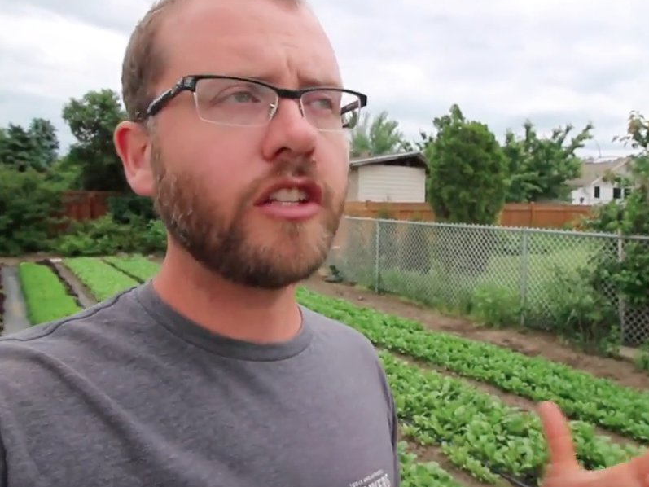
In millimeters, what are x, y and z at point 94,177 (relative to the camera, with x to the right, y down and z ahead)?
(-8255, -2396, 22921)

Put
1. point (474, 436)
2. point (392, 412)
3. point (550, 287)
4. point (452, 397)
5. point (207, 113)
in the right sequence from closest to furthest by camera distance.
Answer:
point (207, 113)
point (392, 412)
point (474, 436)
point (452, 397)
point (550, 287)

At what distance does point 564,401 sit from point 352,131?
4432 mm

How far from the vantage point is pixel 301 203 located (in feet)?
3.35

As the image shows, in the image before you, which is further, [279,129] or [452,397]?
[452,397]

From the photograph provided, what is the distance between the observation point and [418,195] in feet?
84.2

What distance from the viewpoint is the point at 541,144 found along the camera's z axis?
110 feet

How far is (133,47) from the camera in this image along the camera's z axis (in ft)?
3.59

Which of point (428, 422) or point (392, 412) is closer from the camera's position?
point (392, 412)

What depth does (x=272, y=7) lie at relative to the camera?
1.07 metres

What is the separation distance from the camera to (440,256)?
10517 millimetres

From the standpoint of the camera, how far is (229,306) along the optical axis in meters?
1.05

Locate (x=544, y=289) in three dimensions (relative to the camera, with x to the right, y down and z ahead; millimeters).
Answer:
(2911, 608, 8255)

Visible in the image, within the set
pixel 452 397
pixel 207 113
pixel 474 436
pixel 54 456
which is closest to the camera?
pixel 54 456

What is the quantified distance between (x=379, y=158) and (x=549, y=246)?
15387 mm

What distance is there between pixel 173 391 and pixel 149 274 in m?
13.3

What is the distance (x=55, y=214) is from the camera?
21.4 meters

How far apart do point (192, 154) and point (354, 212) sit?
50.5ft

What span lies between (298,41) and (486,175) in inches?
469

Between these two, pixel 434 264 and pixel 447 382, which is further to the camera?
pixel 434 264

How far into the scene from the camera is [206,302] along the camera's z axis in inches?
41.2

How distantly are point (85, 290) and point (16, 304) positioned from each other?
172 centimetres

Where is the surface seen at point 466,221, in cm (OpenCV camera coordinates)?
(286, -45, 1262)
